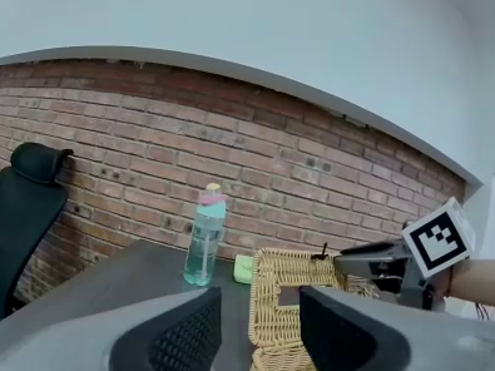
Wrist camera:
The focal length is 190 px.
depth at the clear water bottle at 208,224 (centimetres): 46.8
